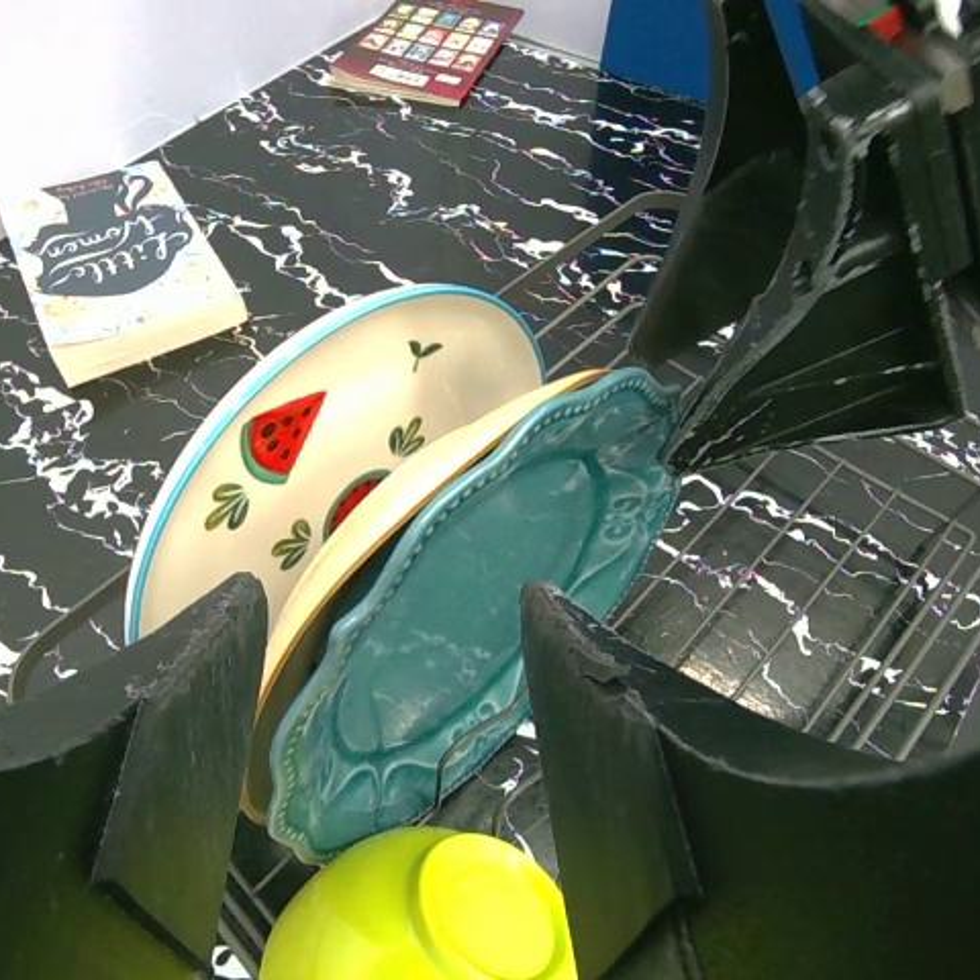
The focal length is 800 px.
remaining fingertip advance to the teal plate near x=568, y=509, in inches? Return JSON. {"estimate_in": 3.7}
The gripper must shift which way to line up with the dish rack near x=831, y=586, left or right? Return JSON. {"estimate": "right"}
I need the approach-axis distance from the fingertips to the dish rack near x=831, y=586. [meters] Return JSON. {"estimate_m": 0.150}
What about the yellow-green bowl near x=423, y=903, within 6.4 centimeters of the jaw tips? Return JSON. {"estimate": false}
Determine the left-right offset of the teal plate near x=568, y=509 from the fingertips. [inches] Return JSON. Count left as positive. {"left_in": -2.3}
